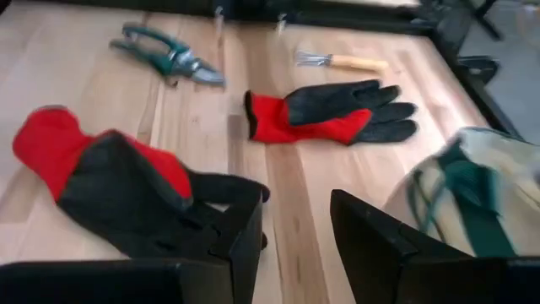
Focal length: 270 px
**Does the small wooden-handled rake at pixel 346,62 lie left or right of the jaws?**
right

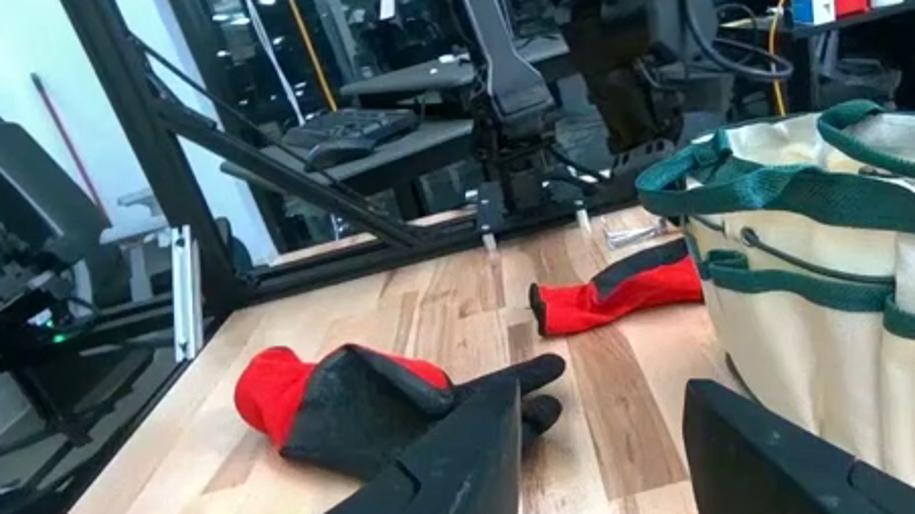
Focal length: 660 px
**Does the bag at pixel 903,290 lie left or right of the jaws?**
right

